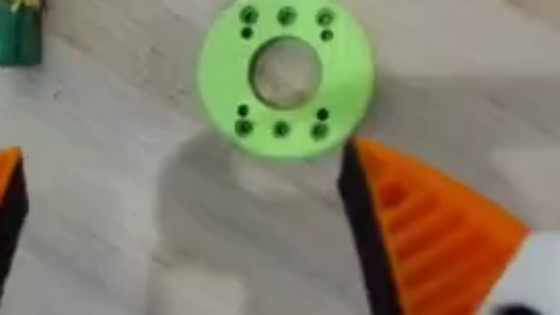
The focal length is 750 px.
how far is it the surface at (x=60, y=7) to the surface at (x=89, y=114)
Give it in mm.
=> 63 millimetres
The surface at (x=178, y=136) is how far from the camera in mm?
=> 411 millimetres
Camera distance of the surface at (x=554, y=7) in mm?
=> 401 millimetres
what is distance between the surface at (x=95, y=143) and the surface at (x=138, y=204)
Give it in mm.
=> 42 millimetres
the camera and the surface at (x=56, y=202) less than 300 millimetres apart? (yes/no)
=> no
